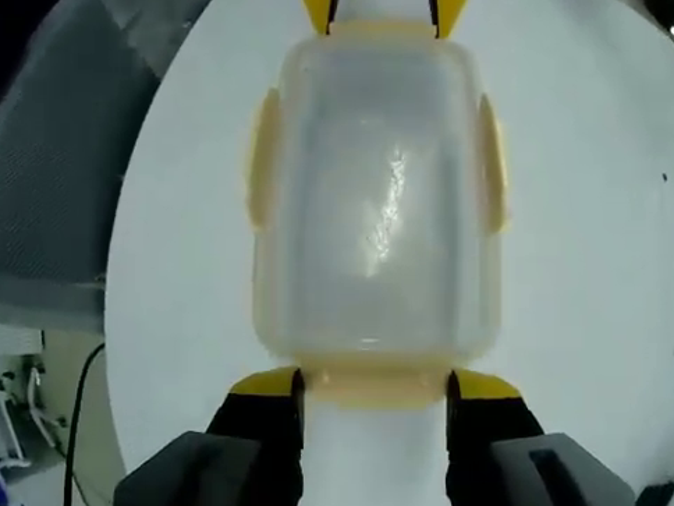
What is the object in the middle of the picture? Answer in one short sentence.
It is a translucent plastic container with yellowish latches.

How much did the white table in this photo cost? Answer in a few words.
Can't tell from the photo.

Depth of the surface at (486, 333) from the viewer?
18 cm

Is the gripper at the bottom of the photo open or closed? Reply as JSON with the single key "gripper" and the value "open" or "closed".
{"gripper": "open"}

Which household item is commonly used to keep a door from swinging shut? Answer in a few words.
A doorstop

